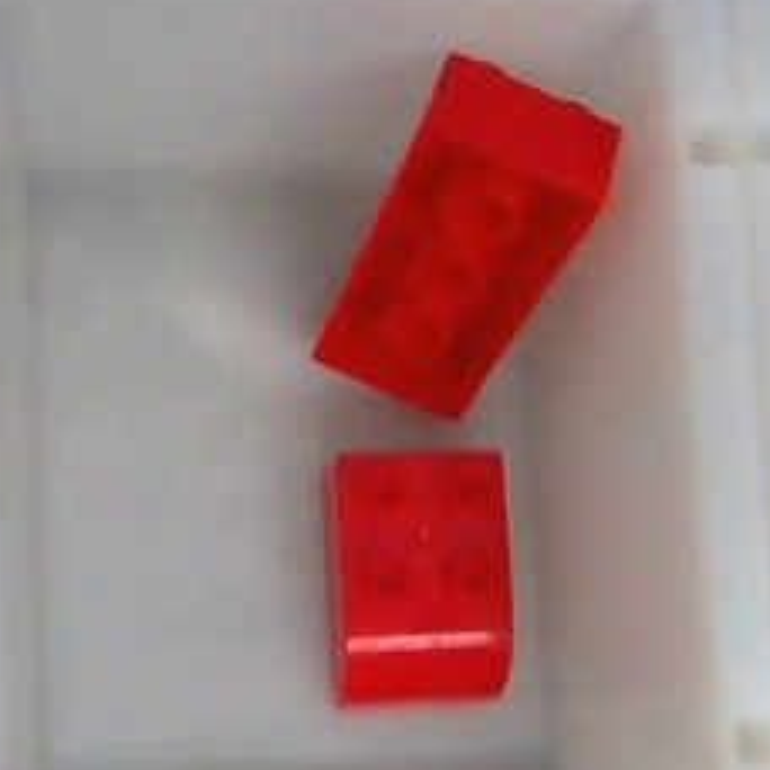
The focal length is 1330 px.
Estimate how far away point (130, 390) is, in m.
0.26
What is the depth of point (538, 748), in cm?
26.0
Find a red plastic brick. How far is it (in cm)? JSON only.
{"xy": [498, 190], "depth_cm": 21.3}
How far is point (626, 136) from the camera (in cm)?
21.1
